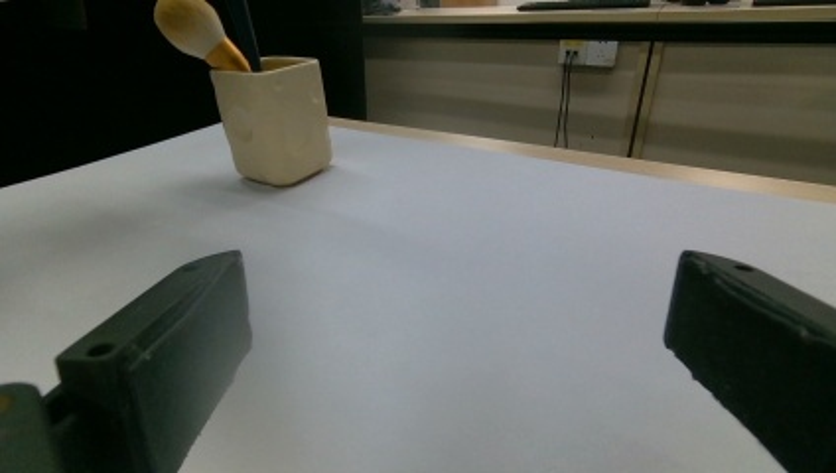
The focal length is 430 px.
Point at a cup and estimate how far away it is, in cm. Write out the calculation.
Location: (271, 101)
Endpoints: (225, 132), (325, 110)
Size in the image = sqrt((325 - 225)^2 + (132 - 110)^2) = 102 px
True size: about 9.8 cm
Depth = focal length * true size / size in the image = 430 * 9.8 / 102 = 41.3 cm
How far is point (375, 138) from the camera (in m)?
0.54
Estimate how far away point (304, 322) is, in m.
0.25
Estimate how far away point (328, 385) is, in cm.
20.9
